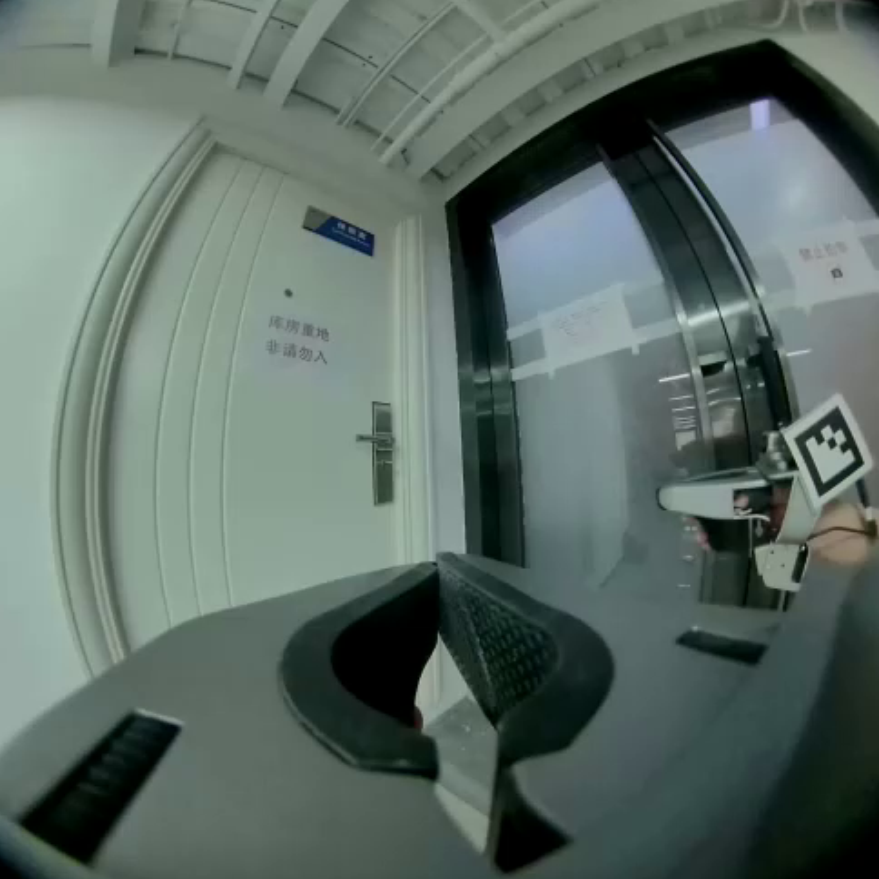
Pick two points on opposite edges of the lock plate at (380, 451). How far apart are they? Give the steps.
Real size ≈ 33.5 cm
Edge pixels: (375, 402), (375, 503)
Size in pixels = 503 − 402 = 101 px
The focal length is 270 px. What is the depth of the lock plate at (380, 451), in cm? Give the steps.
Depth = focal length × real size / size in pixels = 270 × 33.5 / 101 = 89.6 cm
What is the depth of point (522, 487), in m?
1.057
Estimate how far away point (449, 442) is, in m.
1.072
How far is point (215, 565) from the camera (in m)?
0.509
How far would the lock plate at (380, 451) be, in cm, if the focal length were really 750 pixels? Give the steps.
Depth = focal length × real size / size in pixels = 750 × 33.5 / 101 = 248.8 cm
